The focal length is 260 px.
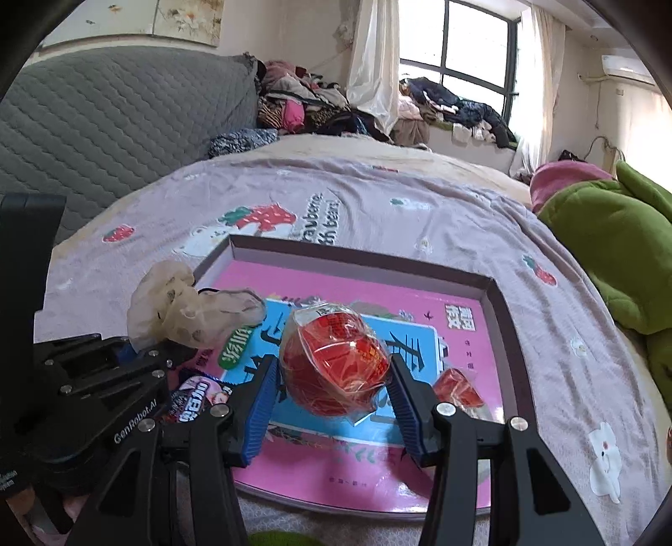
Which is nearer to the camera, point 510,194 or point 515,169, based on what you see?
point 510,194

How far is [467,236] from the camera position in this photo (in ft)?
1.188

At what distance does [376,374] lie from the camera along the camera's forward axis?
0.314 feet

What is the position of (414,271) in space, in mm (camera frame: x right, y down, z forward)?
(83, -23, 258)

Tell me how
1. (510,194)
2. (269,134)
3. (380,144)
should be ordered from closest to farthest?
1. (510,194)
2. (269,134)
3. (380,144)

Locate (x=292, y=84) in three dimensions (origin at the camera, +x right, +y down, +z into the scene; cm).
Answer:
(-26.3, -134.8, 124.3)

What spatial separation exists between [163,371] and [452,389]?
0.521 feet

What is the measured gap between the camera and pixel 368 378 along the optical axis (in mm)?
93

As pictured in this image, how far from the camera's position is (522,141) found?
69.44 inches

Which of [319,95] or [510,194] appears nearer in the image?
[510,194]

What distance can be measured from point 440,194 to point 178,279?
21.72 inches

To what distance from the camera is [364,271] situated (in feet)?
0.869

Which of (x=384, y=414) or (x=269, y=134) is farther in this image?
(x=269, y=134)

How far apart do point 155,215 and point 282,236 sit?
0.894 feet

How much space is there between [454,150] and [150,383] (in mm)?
2743

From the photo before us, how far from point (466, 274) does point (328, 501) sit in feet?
0.797

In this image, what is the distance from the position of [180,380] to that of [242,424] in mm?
114

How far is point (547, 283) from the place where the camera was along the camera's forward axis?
11.38 inches

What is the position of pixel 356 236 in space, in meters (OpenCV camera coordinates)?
(0.031, -0.077, 0.340)

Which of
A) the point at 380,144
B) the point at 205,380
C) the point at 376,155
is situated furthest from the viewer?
the point at 380,144

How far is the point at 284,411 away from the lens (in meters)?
0.163

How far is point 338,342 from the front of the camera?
0.326 feet

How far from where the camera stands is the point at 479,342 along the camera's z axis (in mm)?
212
